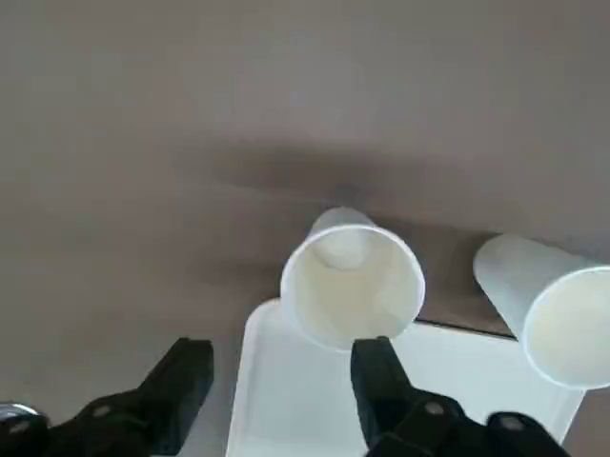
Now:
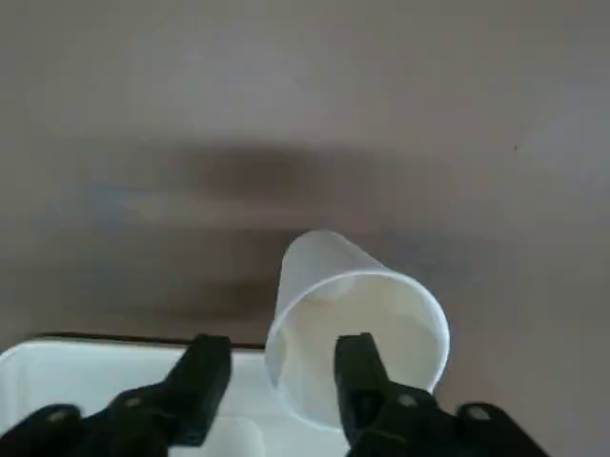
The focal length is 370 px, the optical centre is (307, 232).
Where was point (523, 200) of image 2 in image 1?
out of view
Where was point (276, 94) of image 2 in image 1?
[494, 124]
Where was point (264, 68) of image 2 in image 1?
[488, 103]
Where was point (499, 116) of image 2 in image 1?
out of view
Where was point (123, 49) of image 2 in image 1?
[385, 86]
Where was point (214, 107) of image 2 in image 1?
[444, 132]
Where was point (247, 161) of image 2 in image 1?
[462, 175]
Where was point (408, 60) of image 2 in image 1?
out of view
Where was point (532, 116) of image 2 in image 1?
out of view
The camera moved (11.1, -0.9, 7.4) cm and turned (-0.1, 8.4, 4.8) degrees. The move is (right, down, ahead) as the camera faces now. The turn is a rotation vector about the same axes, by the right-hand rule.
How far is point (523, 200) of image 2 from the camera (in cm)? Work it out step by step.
Same point in image 1: out of view, so can't triangulate
Estimated depth ≈ 26.1 cm
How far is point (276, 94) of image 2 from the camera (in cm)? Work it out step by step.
Same point in image 1: (494, 124)
Lens distortion: small
With the camera's turn undone = (494, 124) rotated by (0.1, -8.4, -4.8) degrees = (421, 117)
Shift in x = 421 − 276 = 145 px
Pixels from centre = 421 − 307 = 114 px
Depth = (focal length × move right − pixels from centre × move ahead) ÷ shift = (370 × 11.1 − 114 × 7.4) ÷ 145 = (4107 − 843.6) ÷ 145 = 3263.4 ÷ 145 = 22.5 cm
